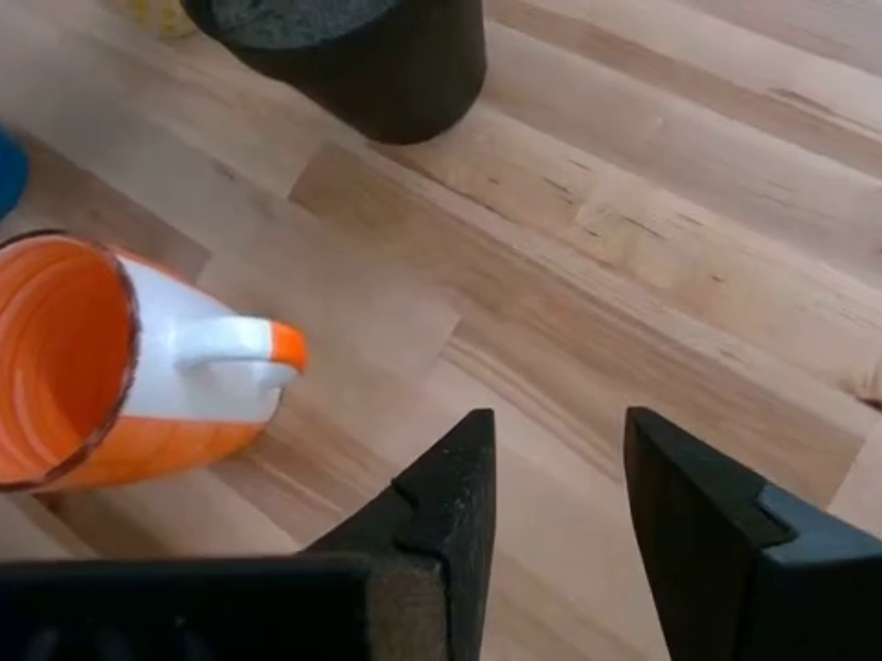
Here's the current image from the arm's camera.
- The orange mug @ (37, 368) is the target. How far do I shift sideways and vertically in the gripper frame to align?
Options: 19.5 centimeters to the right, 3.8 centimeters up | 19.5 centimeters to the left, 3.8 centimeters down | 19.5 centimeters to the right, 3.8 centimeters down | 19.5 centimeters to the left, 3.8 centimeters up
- 19.5 centimeters to the left, 3.8 centimeters down
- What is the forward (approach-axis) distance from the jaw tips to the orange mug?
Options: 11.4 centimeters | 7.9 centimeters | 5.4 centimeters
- 11.4 centimeters
